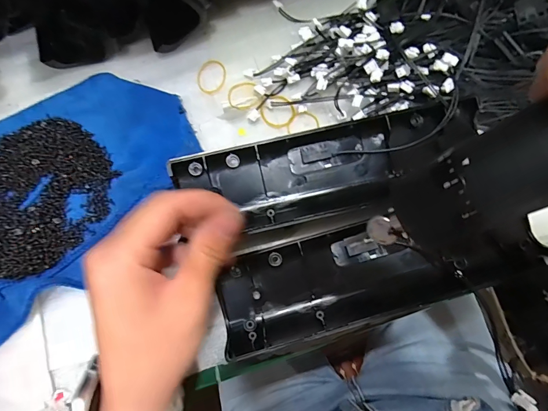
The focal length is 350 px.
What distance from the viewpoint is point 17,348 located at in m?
0.263

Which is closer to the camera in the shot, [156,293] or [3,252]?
[156,293]

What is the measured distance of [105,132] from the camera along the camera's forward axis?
30.7 centimetres

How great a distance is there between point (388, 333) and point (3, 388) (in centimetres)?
42.4

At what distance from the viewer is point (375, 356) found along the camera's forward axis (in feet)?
1.569

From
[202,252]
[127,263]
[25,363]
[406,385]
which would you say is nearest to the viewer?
[127,263]

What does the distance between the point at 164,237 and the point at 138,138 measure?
0.159 metres

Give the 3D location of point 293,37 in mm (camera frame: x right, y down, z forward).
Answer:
(18, -158, 332)

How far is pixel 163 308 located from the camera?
0.567 ft

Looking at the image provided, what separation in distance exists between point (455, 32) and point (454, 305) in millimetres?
363

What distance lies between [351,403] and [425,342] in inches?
5.48

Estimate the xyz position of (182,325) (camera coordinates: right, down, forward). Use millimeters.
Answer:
(-46, 60, 177)

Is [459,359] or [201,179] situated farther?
[459,359]

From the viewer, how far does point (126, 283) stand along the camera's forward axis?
0.545 feet

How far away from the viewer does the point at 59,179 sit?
0.967ft

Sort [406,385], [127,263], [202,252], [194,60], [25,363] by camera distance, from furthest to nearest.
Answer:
[406,385] → [194,60] → [25,363] → [202,252] → [127,263]

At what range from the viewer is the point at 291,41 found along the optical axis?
33.1 cm

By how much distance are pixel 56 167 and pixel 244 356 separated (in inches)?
8.59

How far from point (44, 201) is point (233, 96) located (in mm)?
181

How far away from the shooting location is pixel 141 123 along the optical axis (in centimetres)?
30.6

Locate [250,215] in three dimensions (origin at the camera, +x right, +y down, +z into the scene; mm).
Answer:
(-19, 8, 286)

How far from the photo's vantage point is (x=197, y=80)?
0.318 meters
